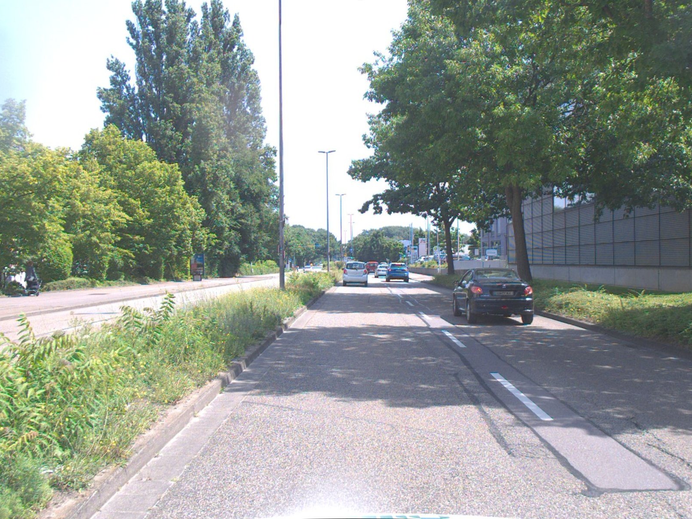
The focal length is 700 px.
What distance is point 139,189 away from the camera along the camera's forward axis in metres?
49.7

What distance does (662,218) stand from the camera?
3044 cm

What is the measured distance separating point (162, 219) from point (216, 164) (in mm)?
21292

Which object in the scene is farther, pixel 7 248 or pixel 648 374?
pixel 7 248

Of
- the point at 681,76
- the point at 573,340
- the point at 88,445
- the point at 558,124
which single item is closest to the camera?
the point at 88,445

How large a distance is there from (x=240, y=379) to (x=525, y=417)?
3.81 meters

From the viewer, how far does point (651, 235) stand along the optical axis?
31.6 m

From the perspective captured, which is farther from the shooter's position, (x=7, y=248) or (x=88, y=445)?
(x=7, y=248)

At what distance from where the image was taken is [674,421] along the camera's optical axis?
7.25 meters

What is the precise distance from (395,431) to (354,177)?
137 feet

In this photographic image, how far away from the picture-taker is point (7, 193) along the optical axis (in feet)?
104

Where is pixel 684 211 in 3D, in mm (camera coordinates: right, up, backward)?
(12391, 1680, -25346)

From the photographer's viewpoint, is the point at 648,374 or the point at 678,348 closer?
the point at 648,374

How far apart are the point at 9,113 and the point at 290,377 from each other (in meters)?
28.1

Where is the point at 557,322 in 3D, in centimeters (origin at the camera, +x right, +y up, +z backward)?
(579, -164, -1901)

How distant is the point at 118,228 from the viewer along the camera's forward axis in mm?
42624

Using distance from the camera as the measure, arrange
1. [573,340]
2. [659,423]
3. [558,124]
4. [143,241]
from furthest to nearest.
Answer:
[143,241] > [558,124] > [573,340] > [659,423]

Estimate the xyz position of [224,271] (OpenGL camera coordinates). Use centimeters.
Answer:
(-1391, -128, -8001)

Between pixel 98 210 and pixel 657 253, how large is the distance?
30.6m

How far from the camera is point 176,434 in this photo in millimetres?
6066

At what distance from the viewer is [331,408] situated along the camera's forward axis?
7678 millimetres

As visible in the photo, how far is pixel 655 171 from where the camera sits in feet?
89.6

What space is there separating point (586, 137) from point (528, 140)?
153 inches
